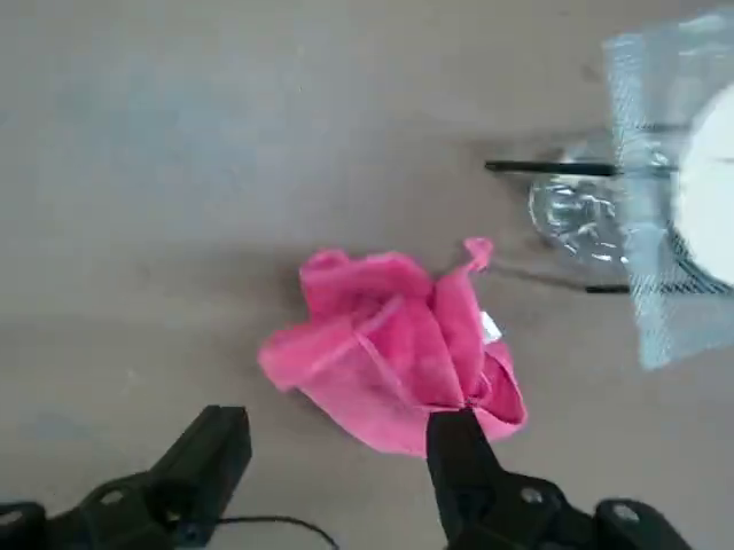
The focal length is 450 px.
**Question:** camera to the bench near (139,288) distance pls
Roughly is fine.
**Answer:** I'd estimate 26 centimetres.

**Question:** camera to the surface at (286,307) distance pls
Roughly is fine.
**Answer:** I'd estimate 28 centimetres.

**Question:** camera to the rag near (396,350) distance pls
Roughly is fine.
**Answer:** I'd estimate 25 centimetres.

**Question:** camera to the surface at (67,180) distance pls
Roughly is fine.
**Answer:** I'd estimate 25 centimetres.

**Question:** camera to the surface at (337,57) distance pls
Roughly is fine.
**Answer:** I'd estimate 26 centimetres.

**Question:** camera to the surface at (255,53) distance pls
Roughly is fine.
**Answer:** I'd estimate 25 centimetres.

